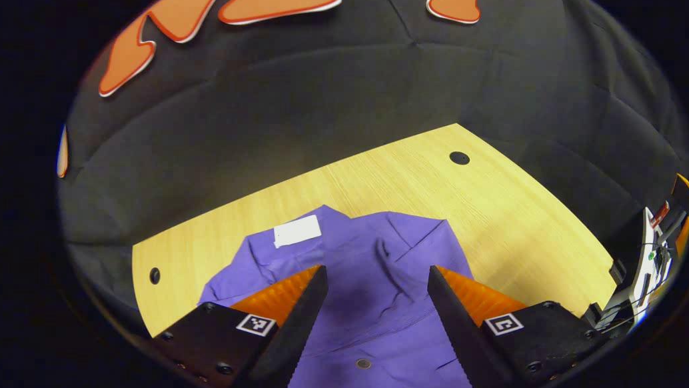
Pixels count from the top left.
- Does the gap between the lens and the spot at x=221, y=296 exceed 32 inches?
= Nope
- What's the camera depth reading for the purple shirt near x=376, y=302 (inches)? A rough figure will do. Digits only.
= 12
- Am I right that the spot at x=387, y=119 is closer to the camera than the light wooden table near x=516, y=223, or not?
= Nope
